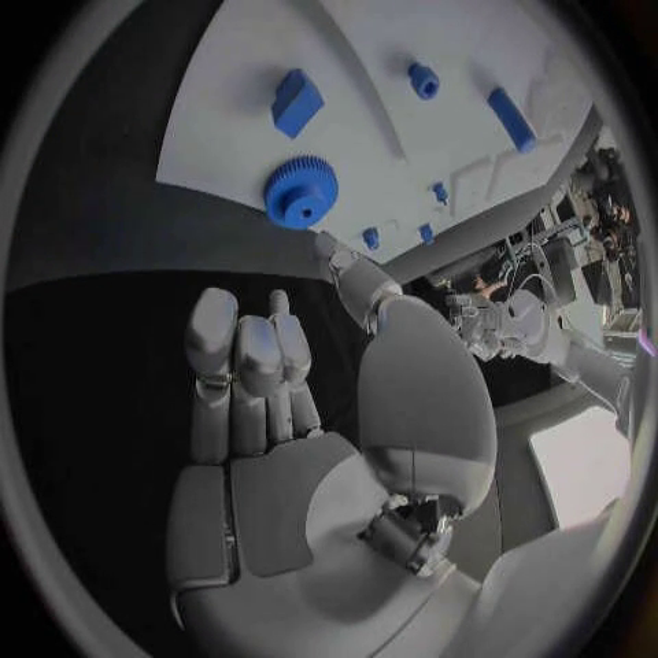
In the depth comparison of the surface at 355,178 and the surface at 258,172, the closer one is the surface at 258,172.
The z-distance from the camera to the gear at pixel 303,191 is 11.9 cm.
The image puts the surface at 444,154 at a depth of 12.2 cm.
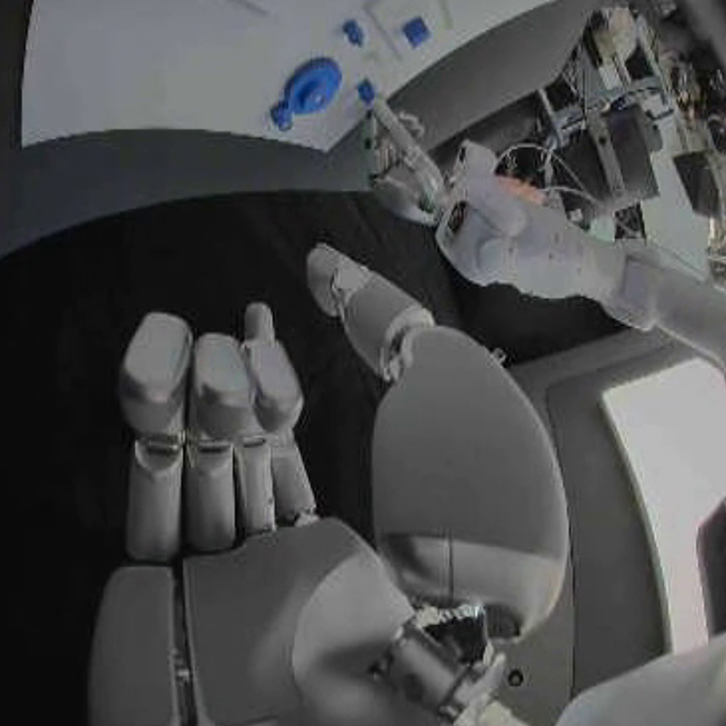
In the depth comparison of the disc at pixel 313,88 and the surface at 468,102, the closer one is the disc at pixel 313,88.
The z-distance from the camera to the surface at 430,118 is 47.1 cm.
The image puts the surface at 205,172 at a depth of 25.4 cm.
